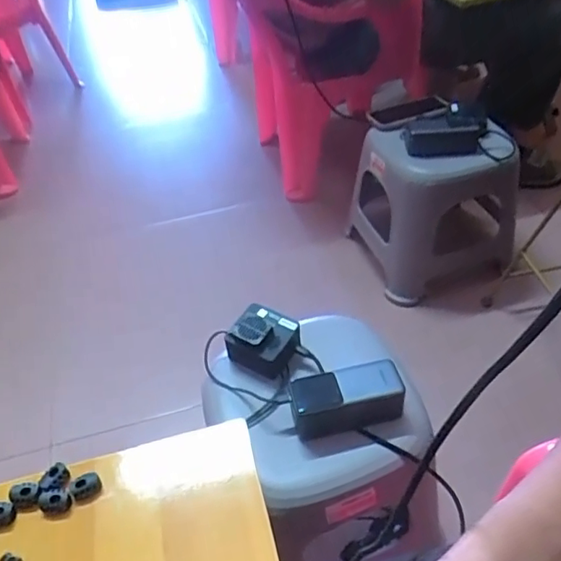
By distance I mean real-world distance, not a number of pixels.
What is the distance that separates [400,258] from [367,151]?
0.225 m

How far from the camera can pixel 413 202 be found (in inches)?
40.84

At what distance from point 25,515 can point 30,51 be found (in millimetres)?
1804

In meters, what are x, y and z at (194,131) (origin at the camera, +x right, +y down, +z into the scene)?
(-0.287, -0.497, 1.844)

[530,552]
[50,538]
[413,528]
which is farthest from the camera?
[413,528]

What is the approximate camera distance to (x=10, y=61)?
1.822m

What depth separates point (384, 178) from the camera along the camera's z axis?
1059 mm

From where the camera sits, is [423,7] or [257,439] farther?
[423,7]

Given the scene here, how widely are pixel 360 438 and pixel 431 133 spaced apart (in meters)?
0.627

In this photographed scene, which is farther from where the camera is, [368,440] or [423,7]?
[423,7]

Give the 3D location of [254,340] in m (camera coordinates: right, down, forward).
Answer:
(-0.032, 0.075, 0.690)

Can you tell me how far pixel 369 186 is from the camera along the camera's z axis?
1279 mm

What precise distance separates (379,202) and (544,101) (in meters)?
0.494

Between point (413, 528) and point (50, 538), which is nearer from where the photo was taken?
point (50, 538)

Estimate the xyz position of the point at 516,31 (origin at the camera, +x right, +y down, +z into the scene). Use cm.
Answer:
(53.2, -56.2, 124.3)

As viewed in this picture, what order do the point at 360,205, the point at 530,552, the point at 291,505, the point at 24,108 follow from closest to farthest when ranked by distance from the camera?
the point at 530,552
the point at 291,505
the point at 360,205
the point at 24,108

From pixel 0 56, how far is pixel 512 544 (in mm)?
2065

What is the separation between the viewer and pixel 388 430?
0.647m

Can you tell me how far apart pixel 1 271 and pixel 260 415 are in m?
1.004

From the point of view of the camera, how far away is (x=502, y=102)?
4.402 feet

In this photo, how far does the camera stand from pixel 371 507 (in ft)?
2.083

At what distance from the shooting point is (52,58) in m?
1.697

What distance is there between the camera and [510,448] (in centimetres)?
120.6
